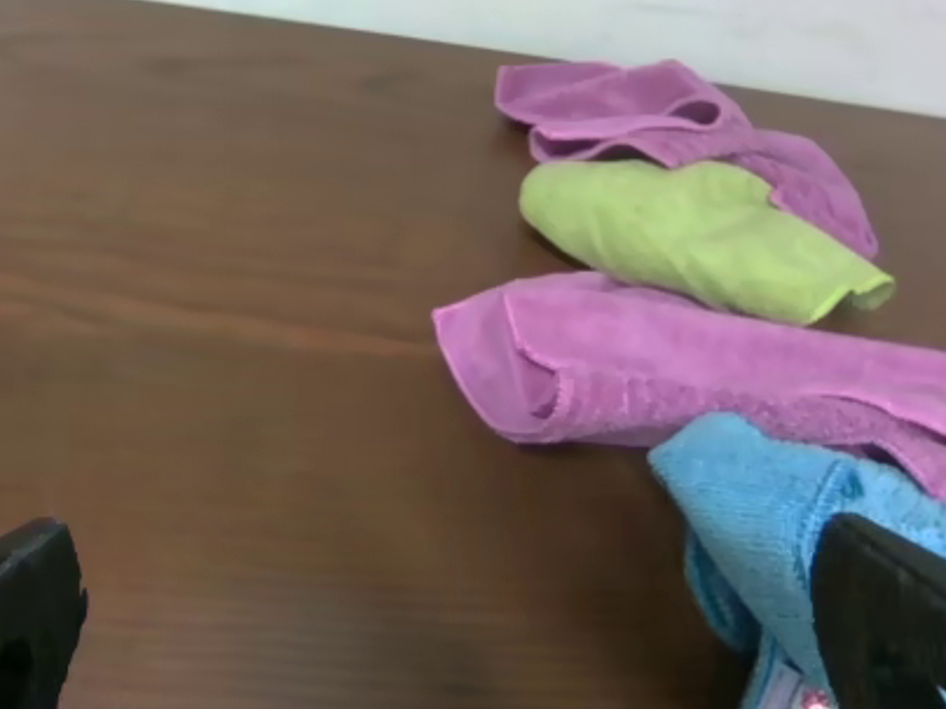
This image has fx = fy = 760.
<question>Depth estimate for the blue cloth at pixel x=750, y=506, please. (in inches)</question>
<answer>8.5</answer>
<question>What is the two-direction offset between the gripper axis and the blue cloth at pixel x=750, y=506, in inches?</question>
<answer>right 3.5, down 2.9</answer>
